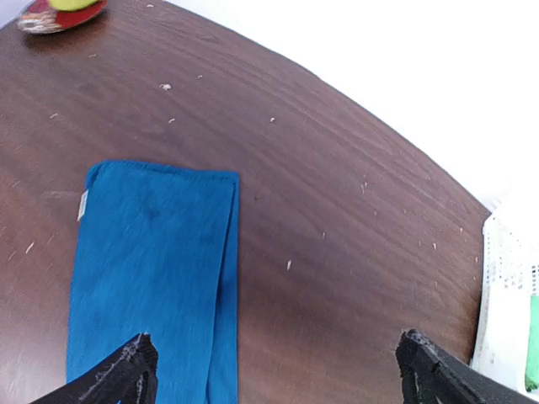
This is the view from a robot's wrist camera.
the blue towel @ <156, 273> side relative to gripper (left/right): left
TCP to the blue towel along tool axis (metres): 0.118
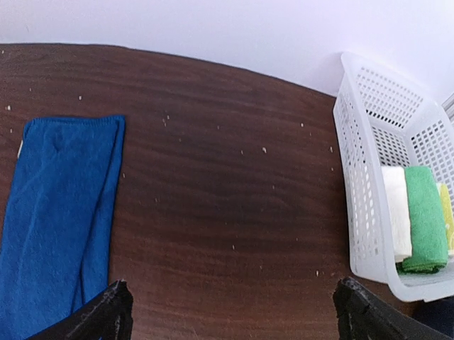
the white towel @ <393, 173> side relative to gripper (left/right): right
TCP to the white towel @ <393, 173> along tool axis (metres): 0.192
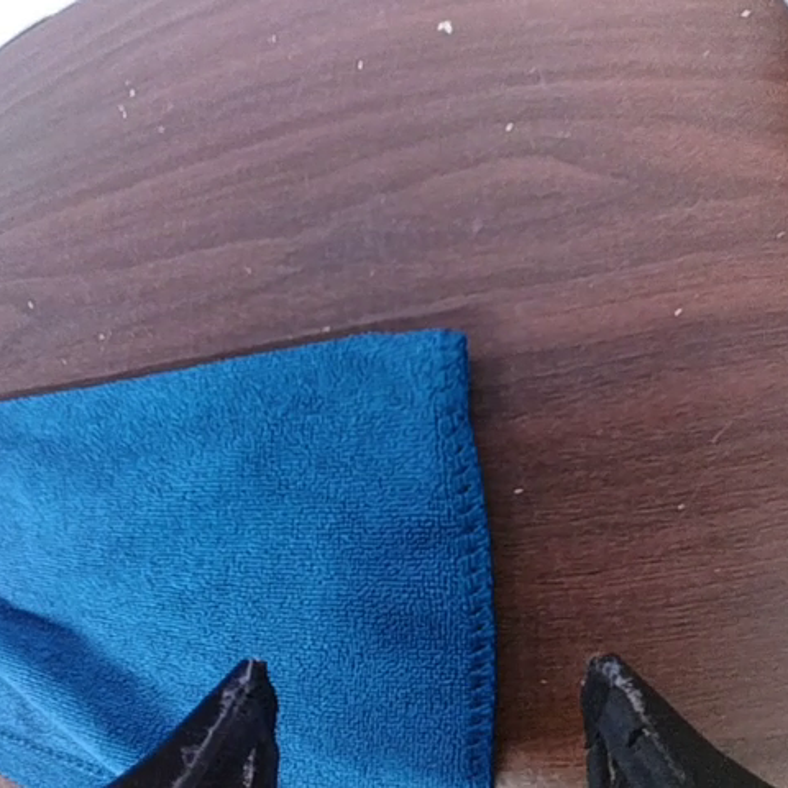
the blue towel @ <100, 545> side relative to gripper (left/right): left
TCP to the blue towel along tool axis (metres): 0.046
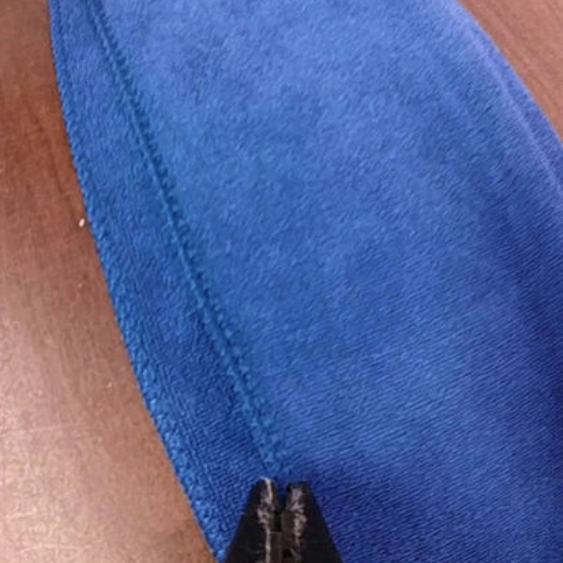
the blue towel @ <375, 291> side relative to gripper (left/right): right
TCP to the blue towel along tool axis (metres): 0.037
